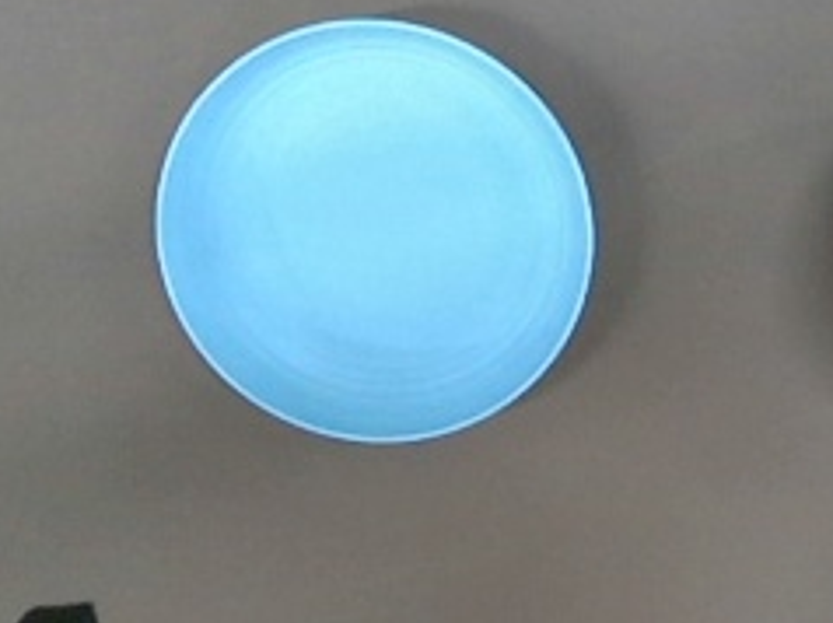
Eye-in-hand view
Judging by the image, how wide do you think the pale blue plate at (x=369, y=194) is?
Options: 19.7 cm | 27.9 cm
19.7 cm
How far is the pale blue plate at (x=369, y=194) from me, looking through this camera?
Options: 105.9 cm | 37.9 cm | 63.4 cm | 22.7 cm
63.4 cm
